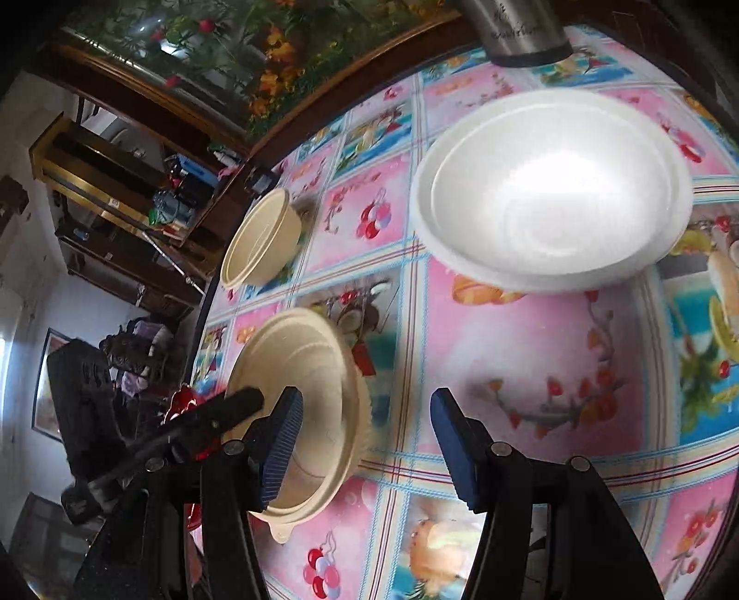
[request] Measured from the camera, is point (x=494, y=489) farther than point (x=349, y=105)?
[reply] no
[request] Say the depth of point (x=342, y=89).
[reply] Looks like 34.8 inches.
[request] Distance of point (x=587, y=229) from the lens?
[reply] Maybe 4.8 inches.
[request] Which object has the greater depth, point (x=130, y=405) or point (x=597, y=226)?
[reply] Point (x=130, y=405) lies farther out.
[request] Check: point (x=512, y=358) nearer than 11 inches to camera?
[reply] yes
